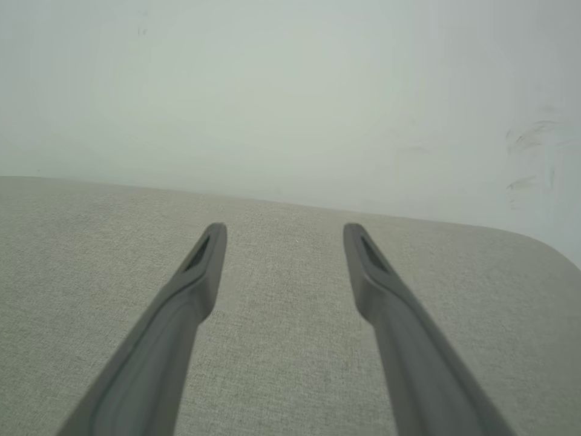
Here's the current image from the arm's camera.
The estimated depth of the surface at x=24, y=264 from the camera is 31.7 cm.
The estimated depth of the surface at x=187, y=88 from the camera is 57.1 cm.
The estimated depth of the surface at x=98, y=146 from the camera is 66.5 cm.
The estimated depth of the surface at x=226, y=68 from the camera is 54.3 cm.
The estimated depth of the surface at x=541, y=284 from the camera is 35.1 cm.
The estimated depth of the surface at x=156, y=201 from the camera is 46.4 cm.
